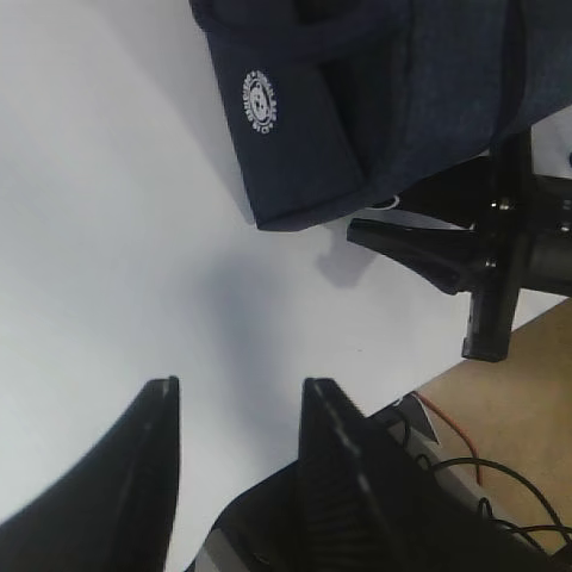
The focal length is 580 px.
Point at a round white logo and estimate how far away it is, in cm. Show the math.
Position in the image: (259, 95)
Endpoints: (254, 70), (265, 134)
Size in pixels = √((265 - 254)² + (134 - 70)²) = 65 px
True size ≈ 3.5 cm
Depth = focal length × true size / size in pixels = 580 × 3.5 / 65 = 31.2 cm
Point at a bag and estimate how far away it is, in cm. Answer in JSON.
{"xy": [356, 98], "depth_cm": 25.4}
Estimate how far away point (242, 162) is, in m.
0.368
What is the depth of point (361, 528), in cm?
7.4
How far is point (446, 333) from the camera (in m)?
0.409
